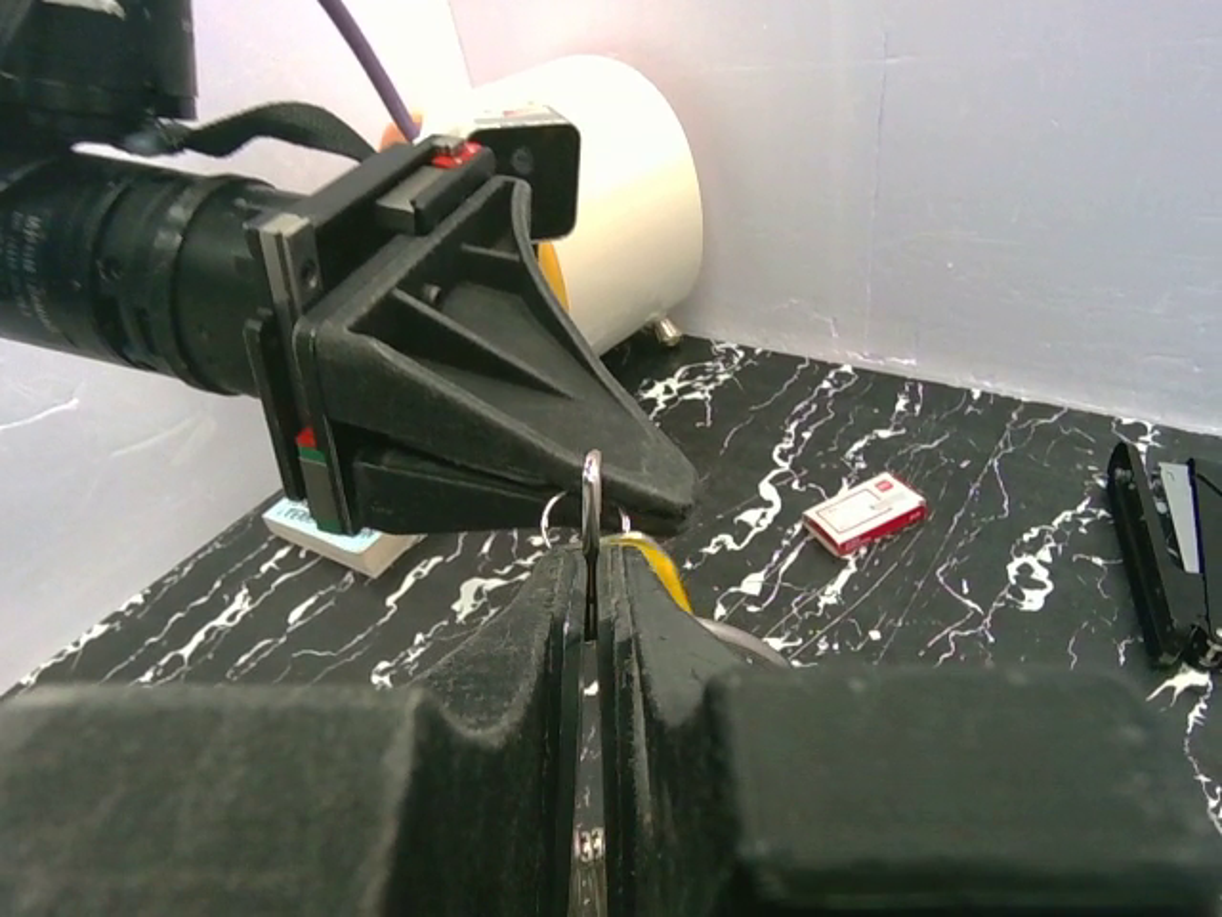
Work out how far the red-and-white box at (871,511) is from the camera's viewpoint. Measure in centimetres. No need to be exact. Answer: 49
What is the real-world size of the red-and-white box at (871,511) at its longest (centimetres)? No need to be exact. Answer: 7
